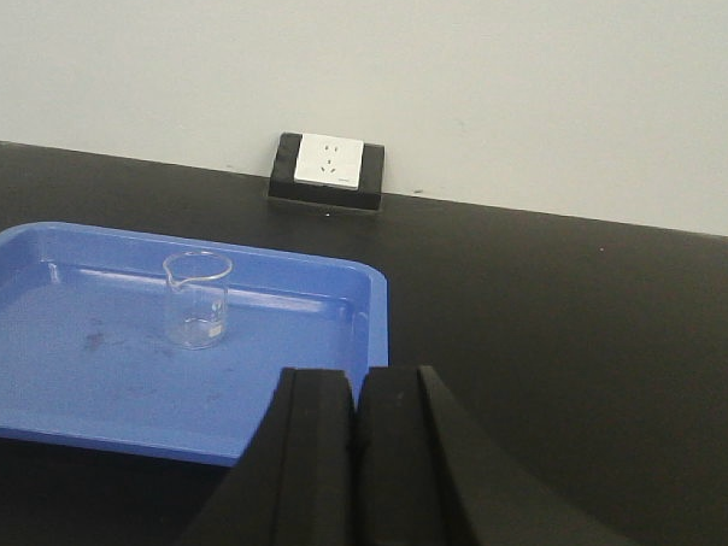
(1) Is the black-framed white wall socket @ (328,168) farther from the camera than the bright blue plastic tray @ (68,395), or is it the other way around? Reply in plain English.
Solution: Of the black-framed white wall socket @ (328,168) and the bright blue plastic tray @ (68,395), the more remote from the camera is the black-framed white wall socket.
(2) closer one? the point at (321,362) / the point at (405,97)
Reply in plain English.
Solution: Between the point at (405,97) and the point at (321,362), the nearer to the camera turns out to be the point at (321,362).
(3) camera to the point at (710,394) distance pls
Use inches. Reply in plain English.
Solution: The range from the camera to the point at (710,394) is 19 inches.
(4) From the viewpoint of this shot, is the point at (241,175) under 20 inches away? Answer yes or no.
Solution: No.
